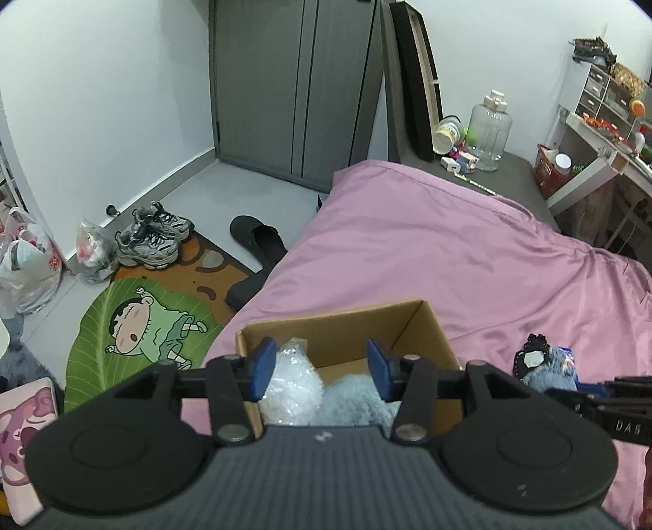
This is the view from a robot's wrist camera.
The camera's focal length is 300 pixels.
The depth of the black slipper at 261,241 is 1.016 m.
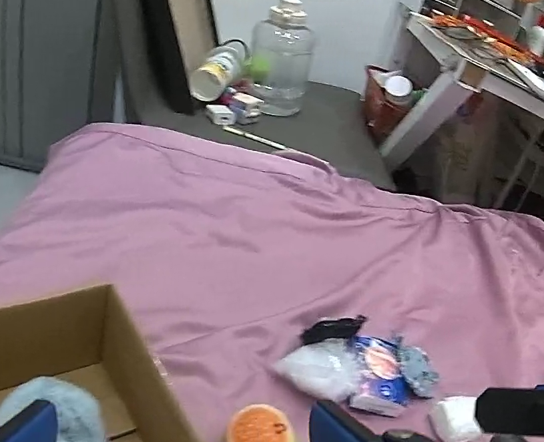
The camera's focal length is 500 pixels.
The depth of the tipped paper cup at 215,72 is 0.899 m.
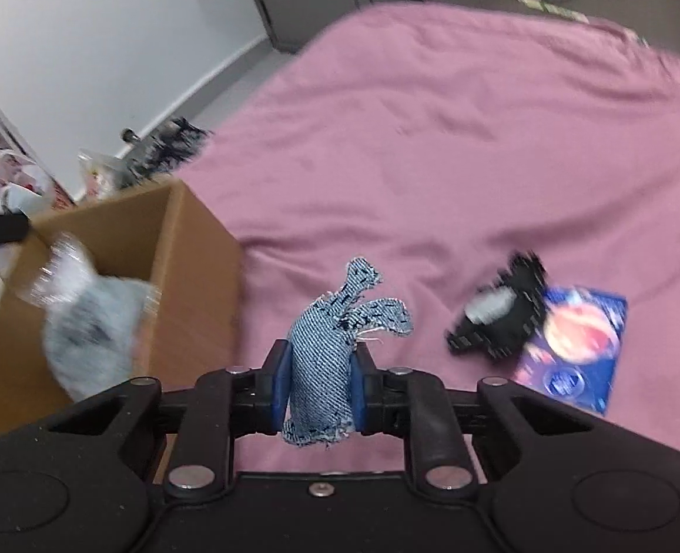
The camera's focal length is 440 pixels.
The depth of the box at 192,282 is 0.242 m.
